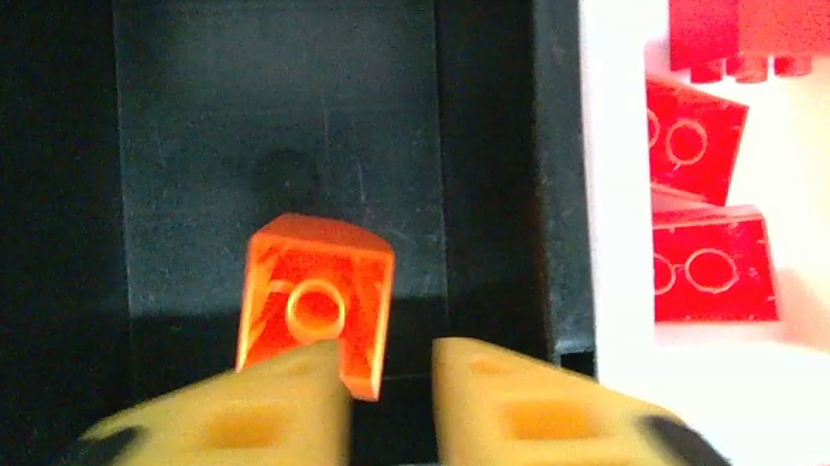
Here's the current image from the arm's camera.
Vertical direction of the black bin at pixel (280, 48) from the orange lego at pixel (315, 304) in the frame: up
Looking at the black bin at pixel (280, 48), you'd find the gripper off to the right in this shot.
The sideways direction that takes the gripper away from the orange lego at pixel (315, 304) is right.
